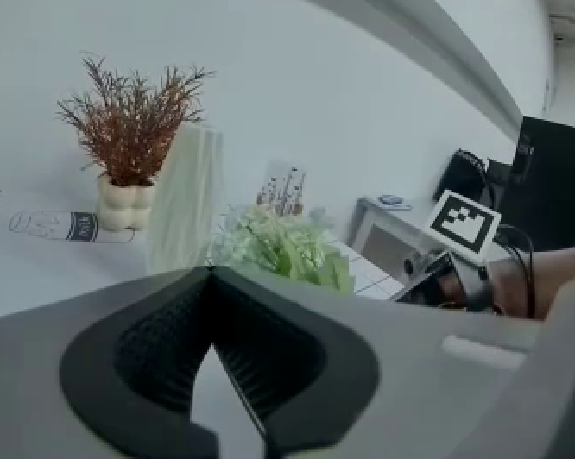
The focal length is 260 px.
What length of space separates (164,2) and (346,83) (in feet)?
1.926

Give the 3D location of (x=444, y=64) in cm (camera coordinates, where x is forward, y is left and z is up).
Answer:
(103.0, -78.3, 68.8)

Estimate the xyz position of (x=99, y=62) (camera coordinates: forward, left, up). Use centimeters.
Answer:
(36.1, 37.6, 32.5)

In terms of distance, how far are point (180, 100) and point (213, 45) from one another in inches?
10.88

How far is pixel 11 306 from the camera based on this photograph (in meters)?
0.183

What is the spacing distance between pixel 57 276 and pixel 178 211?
18.6cm

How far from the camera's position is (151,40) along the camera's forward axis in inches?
15.56

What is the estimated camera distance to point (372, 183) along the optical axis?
1062mm

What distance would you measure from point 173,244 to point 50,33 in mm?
514

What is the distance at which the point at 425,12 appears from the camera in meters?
0.715

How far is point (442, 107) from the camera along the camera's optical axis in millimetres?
1155

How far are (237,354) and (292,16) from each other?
739 mm

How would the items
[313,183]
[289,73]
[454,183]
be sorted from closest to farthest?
[289,73], [313,183], [454,183]

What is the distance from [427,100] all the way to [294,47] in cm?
76.0

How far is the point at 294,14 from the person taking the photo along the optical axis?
1.777 feet

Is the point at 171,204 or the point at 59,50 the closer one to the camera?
the point at 171,204

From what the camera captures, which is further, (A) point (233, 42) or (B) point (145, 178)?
(A) point (233, 42)

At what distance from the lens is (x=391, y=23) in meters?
0.741

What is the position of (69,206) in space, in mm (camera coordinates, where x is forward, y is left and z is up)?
(361, 374, 17)

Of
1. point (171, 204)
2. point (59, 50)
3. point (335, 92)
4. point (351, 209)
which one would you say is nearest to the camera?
point (171, 204)

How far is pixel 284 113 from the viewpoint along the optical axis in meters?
0.675

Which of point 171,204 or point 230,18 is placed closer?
point 171,204

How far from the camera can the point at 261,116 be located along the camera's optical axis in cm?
64.1
